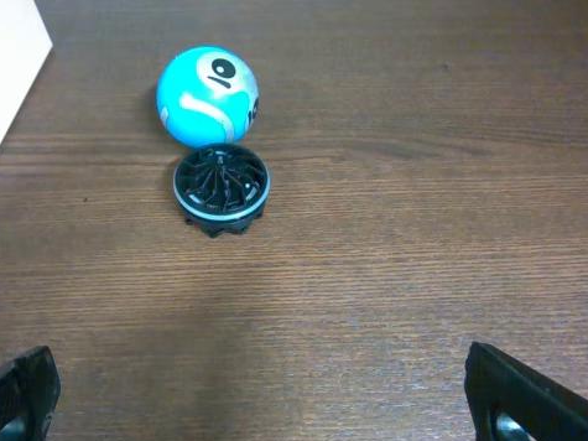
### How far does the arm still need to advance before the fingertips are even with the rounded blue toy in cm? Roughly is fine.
15

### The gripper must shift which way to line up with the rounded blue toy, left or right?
left

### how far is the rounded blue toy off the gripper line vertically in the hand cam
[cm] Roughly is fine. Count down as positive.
-4

